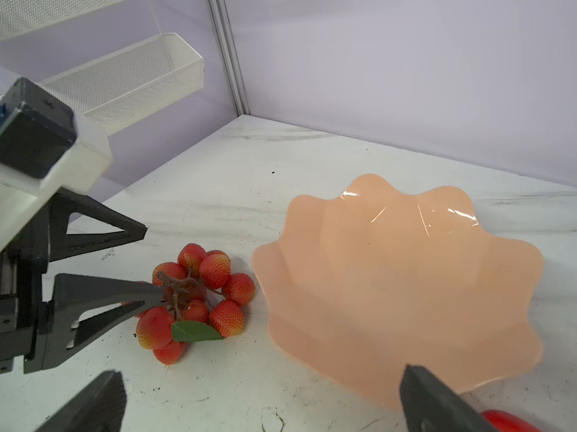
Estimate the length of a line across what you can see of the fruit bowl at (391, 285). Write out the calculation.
True size ≈ 23.9 cm
Opposite edges: (268, 322), (538, 250)
Size in pixels = √((538 − 268)² + (322 − 250)²) = 279 px
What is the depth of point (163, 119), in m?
0.726
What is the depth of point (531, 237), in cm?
33.9
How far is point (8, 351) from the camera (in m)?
0.164
